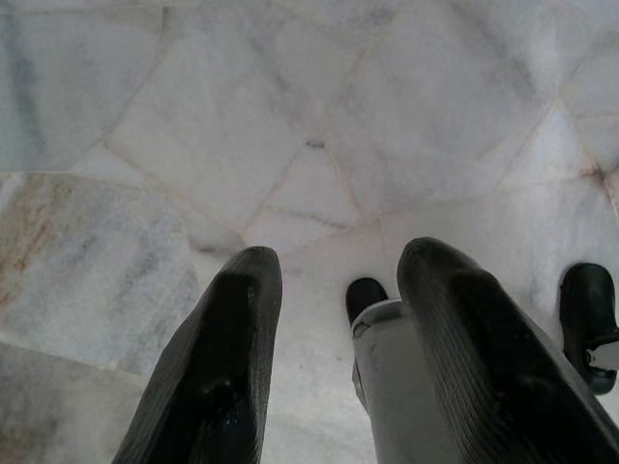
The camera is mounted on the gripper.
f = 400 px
1. Pixel (471, 263) closer than 10 cm to the lens?
Yep.
2. Please tell me the depth of pixel (500, 64) as seen from the camera. I need it in cm.
67.6 cm.
3. Please compute the straight-line distance between pixel (500, 64) and pixel (105, 314). I need it in cm.
83.2 cm.
4. From where this photo was taken, how far away is pixel (129, 79), in cm?
73.3 cm.
5. Depth reading at pixel (193, 109), in cm?
71.4 cm.
6. Between pixel (120, 84) and pixel (158, 376), which is at greater depth?
Pixel (120, 84).
7. Between pixel (193, 109) and pixel (471, 263), how far is it, in cm?
71.6 cm.
8. Please estimate how far pixel (129, 79) lies from pixel (120, 84). I need it in cm.
1.9 cm.
